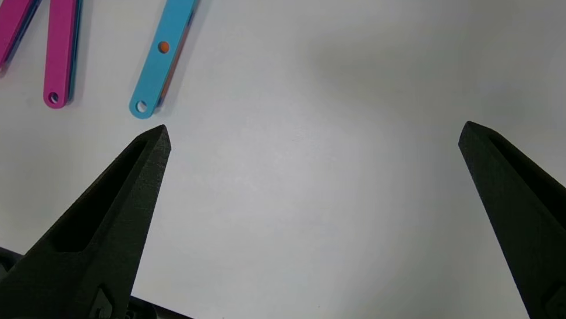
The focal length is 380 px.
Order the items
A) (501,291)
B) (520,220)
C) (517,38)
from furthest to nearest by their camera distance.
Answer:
(501,291)
(517,38)
(520,220)

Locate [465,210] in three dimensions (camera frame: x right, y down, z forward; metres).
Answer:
(0.143, 0.039, 0.294)

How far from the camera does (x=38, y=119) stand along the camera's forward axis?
332 millimetres

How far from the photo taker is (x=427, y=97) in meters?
0.283

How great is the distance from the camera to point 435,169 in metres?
0.292

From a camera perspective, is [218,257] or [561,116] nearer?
[561,116]

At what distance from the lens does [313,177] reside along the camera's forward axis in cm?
30.6

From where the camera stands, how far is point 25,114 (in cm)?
33.3

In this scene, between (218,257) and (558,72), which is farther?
(218,257)

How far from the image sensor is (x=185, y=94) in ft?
1.015

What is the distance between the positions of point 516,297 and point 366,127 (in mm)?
182

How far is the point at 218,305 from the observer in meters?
0.340

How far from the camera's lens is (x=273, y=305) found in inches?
13.08

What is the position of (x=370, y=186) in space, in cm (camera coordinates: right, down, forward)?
(6.9, 2.2, 30.1)

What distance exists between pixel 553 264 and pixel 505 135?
0.222 m

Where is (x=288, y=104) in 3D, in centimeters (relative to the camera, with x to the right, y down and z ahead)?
(0.4, -4.4, 29.9)

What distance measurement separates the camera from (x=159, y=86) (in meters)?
0.298

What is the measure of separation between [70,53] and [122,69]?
42 mm

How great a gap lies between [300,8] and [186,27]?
0.091 metres

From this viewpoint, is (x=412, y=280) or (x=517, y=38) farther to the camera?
(x=412, y=280)

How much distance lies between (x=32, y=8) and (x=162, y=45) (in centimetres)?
11.9

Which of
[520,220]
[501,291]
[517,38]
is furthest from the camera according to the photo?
[501,291]
